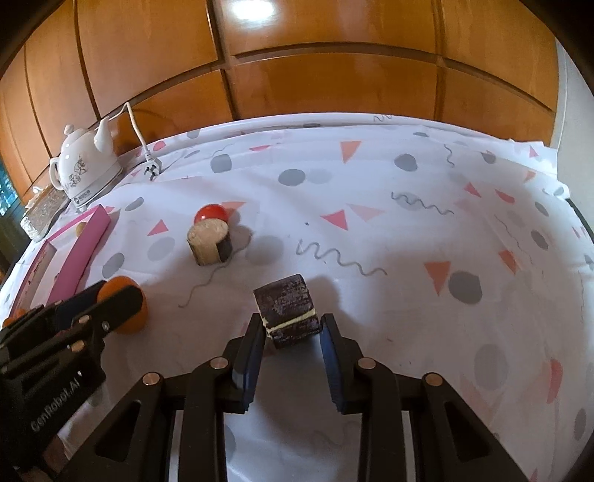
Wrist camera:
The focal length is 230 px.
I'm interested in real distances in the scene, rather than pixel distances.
What's the length of the vector from point x=362, y=237 to point x=302, y=415? No need to be exact. Looks like 132 mm.
Point x=318, y=158 closer than 500 mm to the lens? Return a boolean. True
is point x=412, y=281 behind point x=362, y=237 depth-wise
Return a boolean. False
Looking at this photo, would you say point x=302, y=415 is nearer to the camera than point x=242, y=109? Return a boolean. True
I want to know how far point x=220, y=283 is from the camera. No need to be exact. Its depth is about 158 mm.
